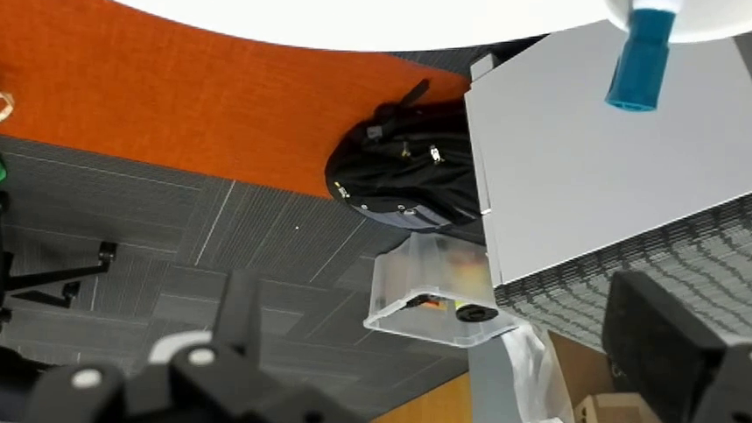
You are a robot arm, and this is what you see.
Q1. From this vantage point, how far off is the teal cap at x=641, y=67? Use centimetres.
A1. 22.8 cm

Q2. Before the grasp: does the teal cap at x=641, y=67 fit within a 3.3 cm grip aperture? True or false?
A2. true

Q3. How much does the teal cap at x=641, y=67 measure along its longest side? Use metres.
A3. 0.036 m

